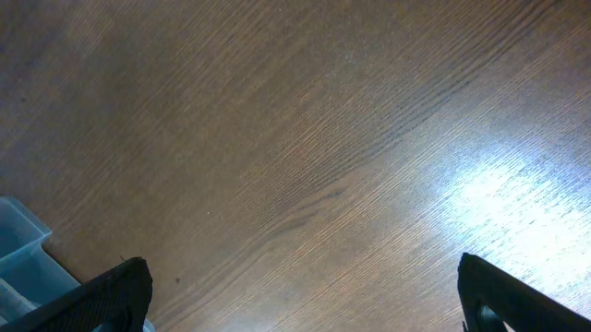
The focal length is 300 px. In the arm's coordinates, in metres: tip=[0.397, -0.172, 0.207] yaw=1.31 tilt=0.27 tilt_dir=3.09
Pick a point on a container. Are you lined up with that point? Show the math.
Container: at (35, 281)
Going straight down, the gripper lands at: (305, 165)
Gap right in the picture ≈ -0.303 m
Gap up in the picture ≈ -0.136 m
Picture right, in the arm's axes = (cos(yaw), sin(yaw)) = (cos(1.31), sin(1.31)) = (0.258, 0.966)
Picture up, in the arm's axes = (-sin(yaw), cos(yaw)) = (-0.966, 0.258)
Move = gap right × picture right + gap up × picture up = -0.303 × (0.258, 0.966) + (-0.136) × (-0.966, 0.258) = (0.053, -0.328) m
New position = tip + move = (0.397, -0.172) + (0.053, -0.328) = (0.450, -0.500) m
Length of the move = √(0.053² + (-0.328)²) = 0.332 m
Lined up (within 0.02 m)? 0.332 ≥ 0.02, so no
